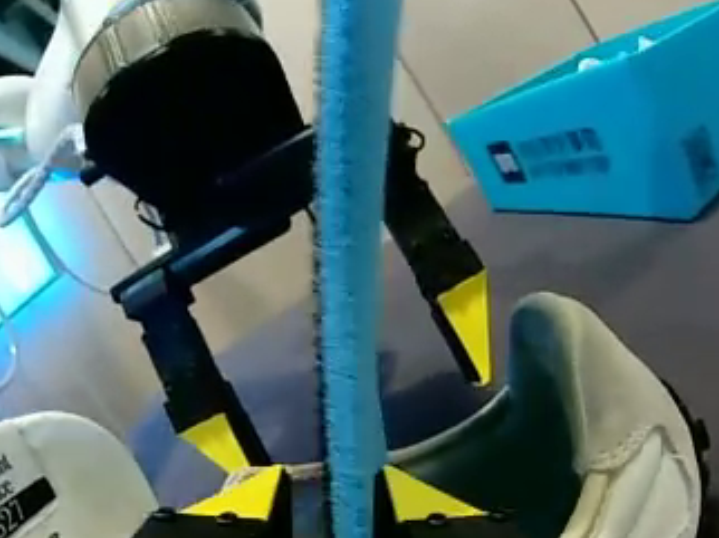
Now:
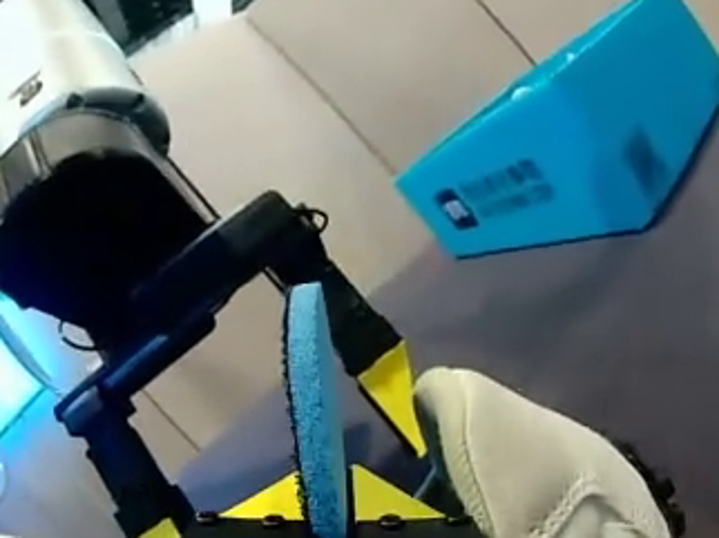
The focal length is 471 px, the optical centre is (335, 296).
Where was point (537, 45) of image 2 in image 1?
[603, 25]
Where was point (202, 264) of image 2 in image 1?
[292, 163]
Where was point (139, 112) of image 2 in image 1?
[244, 3]
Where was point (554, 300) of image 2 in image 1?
[594, 268]
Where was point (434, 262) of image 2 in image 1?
[474, 209]
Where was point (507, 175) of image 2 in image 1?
[566, 139]
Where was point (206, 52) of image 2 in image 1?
out of view
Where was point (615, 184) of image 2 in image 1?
[671, 171]
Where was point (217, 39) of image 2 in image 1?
out of view
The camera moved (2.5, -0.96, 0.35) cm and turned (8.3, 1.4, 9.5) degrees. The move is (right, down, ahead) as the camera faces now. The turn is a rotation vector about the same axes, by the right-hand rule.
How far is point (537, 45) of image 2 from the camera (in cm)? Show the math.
Same point in image 1: (603, 25)
Lens distortion: too large to triangulate
Depth by eye ≈ 168.1 cm
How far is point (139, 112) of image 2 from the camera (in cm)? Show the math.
Same point in image 1: (244, 3)
Lens distortion: too large to triangulate
Depth by eye ≈ 20.6 cm
